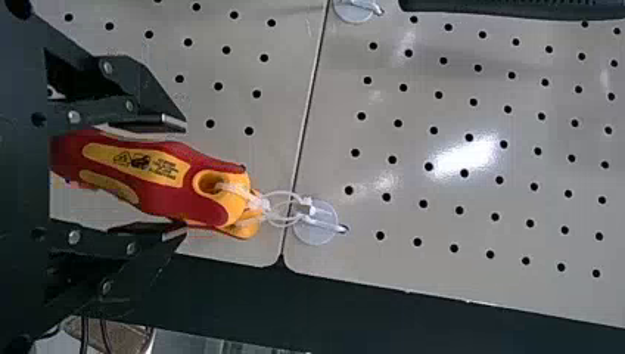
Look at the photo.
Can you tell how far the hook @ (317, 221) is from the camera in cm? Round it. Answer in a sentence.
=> The depth is 24 centimetres.
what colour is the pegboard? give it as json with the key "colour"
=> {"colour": "light grey"}
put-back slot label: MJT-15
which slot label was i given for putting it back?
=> the put-back slot label is MJT-15.
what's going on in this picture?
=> a black gripper is around a red and yellow tool handle that's tied with a white loop, in front of a light grey pegboard with rows of holes.
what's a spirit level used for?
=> it's used to check whether a surface is perfectly horizontal or vertical.
